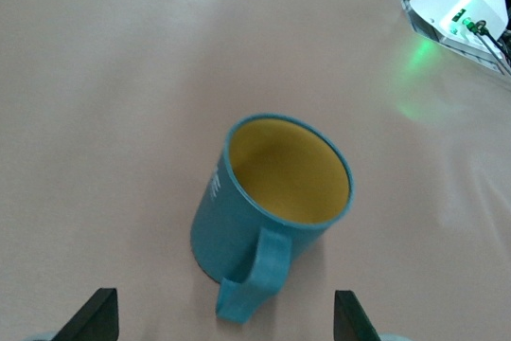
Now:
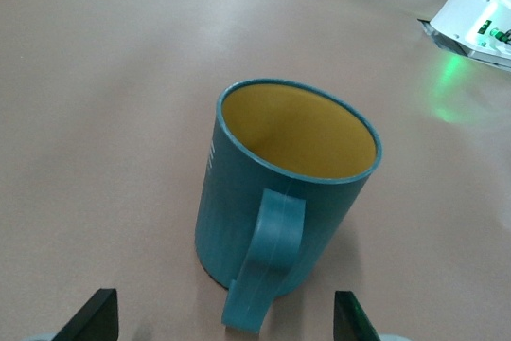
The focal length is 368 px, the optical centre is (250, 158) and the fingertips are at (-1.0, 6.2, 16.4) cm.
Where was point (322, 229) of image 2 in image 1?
[300, 247]
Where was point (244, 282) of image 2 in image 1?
[241, 295]
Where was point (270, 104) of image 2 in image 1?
[264, 134]
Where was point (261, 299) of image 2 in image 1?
[251, 304]
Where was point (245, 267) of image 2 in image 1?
[244, 288]
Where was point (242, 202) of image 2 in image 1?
[241, 231]
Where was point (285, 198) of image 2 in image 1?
[277, 235]
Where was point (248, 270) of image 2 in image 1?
[246, 290]
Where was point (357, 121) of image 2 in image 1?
[335, 157]
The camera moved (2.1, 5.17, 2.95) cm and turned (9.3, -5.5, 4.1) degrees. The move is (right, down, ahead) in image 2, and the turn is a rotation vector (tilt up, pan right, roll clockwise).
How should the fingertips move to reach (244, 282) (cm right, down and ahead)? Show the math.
In image 1: (241, 295)
Lens distortion: small
Without the rotation = (241, 295) rotated by (-9.3, 5.5, -4.1) degrees = (290, 368)
Parallax in y = 368 - 282 = 86 px
Pixels from centre = 368 - 158 = 210 px
Depth = (focal length * move down - pixels from centre * move ahead) / parallax = (368 * 5.17 - 210 * 2.95) / 86 = (1902.56 - 619.5) / 86 = 1283.06 / 86 = 14.9 cm
Right of the camera = (x - centre x) * depth / focal length = (244 - 250) * 14.9 / 368 = -0.2 cm
Down from the camera = (y - centre y) * depth / focal length = (282 - 158) * 14.9 / 368 = 5.0 cm
Offset = (right, down, depth) - fingertips = (-0.2, 5.0, 14.9) - (-1.0, 6.2, 16.4) = (0.8, -1.2, -1.5) cm
Between the fingers? maybe
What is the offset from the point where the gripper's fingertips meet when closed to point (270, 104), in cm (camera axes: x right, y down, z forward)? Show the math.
In image 1: (264, 134)
Lens distortion: small
Without the rotation = (264, 134) rotated by (-9.3, 5.5, -4.1) degrees = (300, 192)
Parallax in y = 192 - 104 = 88 px
Pixels from centre = 192 - 158 = 34 px
Depth = (focal length * move down - pixels from centre * move ahead) / parallax = (368 * 5.17 - 34 * 2.95) / 88 = (1902.56 - 100.3) / 88 = 1802.26 / 88 = 20.5 cm
Right of the camera = (x - centre x) * depth / focal length = (270 - 250) * 20.5 / 368 = 1.1 cm
Down from the camera = (y - centre y) * depth / focal length = (104 - 158) * 20.5 / 368 = -3.0 cm
Offset = (right, down, depth) - fingertips = (1.1, -3.0, 20.5) - (-1.0, 6.2, 16.4) = (2.1, -9.2, 4.1) cm
Between the fingers? no
